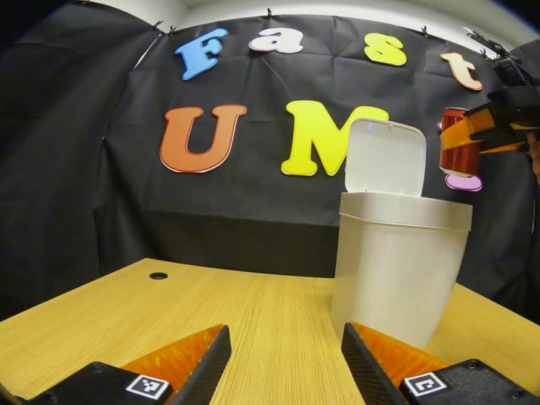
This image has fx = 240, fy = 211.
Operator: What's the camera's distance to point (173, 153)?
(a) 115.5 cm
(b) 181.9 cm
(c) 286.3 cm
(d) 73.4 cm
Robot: d
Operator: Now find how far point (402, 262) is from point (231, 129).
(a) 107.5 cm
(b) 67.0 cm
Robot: b
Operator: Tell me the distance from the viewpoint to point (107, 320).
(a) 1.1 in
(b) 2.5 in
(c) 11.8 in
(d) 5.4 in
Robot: c
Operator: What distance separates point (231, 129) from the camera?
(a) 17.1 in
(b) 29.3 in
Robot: b
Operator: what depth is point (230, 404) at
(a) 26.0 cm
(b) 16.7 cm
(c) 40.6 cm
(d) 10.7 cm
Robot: b
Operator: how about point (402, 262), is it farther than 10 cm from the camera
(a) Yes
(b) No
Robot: a
